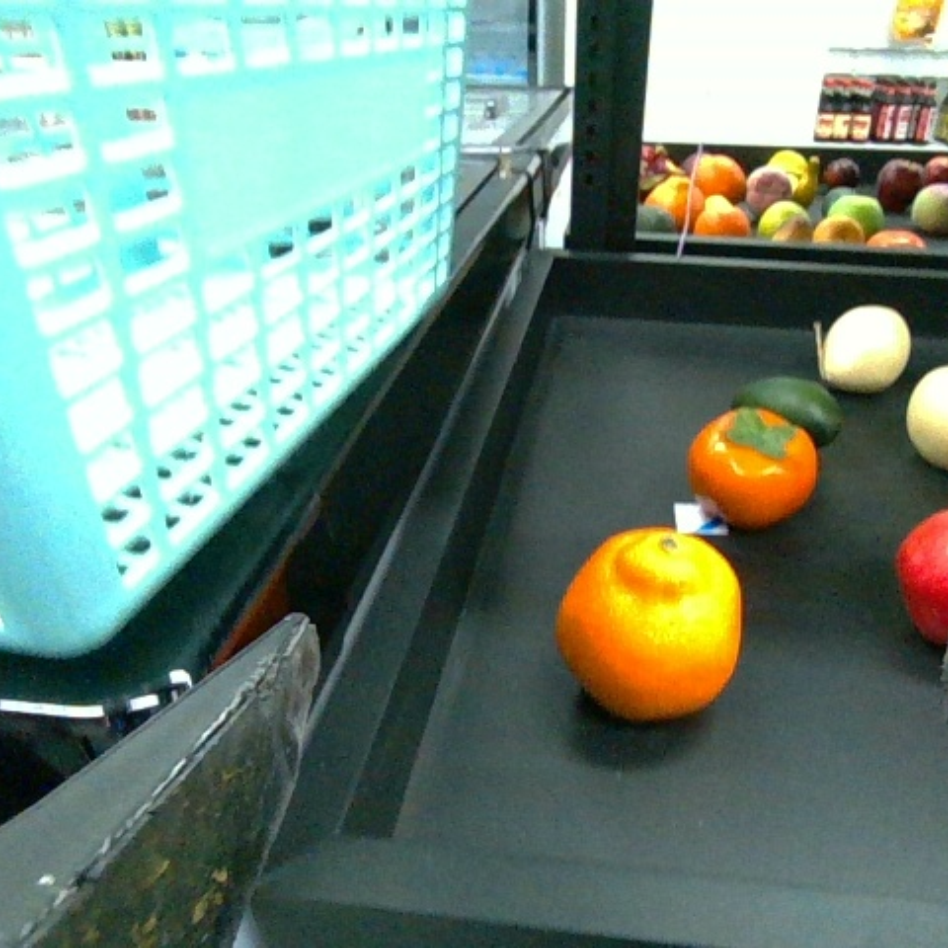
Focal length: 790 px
From the image, the width of the orange fruit located at (652, 621) is estimated at 96 millimetres.
